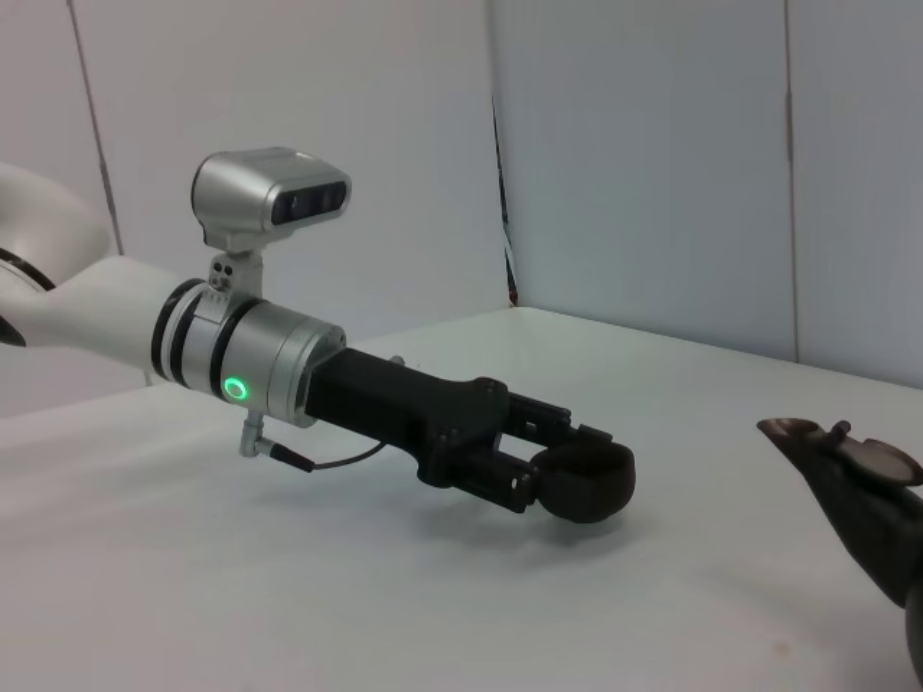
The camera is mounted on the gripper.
width check, the teacup vs 3.2 cm: is it wider
yes
Work out how far the spout is from the camera's viewpoint. A rough figure will do.
29 cm
